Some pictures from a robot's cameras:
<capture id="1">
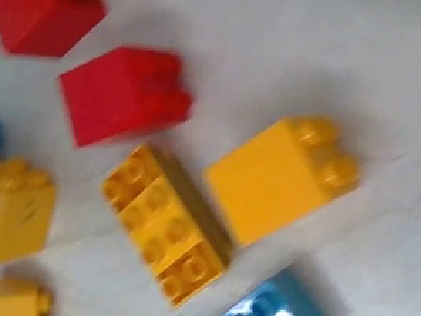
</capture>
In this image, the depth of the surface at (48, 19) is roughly 241 millimeters.
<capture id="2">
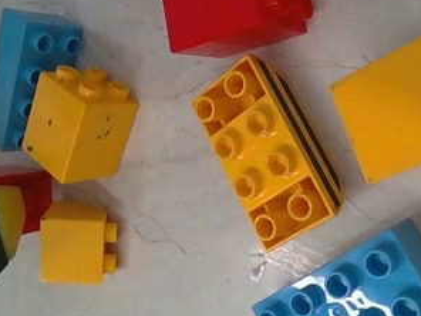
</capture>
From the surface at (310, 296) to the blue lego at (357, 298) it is 15 millimeters.
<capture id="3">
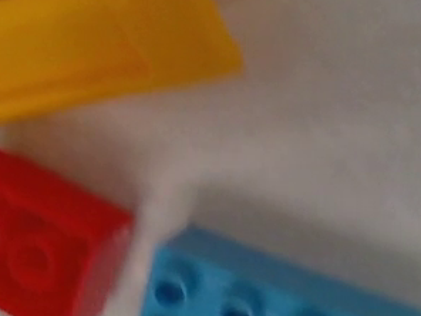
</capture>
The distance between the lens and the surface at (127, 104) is 147 millimeters.
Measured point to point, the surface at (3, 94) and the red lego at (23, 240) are 39 millimeters apart.
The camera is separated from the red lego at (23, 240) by 138 millimeters.
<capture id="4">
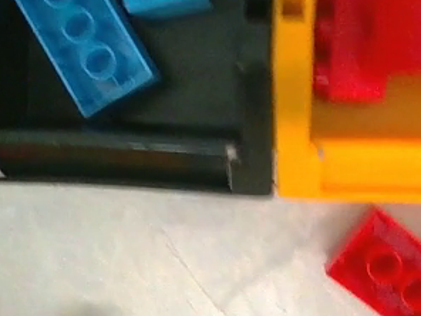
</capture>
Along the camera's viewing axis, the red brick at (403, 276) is 204 millimeters out.
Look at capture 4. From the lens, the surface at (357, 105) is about 221 millimeters away.
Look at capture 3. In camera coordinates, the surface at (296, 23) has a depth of 129 millimeters.
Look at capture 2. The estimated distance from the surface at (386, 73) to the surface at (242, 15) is 52 millimeters.
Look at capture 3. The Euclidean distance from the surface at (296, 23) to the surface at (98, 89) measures 48 millimeters.
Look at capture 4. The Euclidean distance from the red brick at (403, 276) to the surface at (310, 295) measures 42 millimeters.
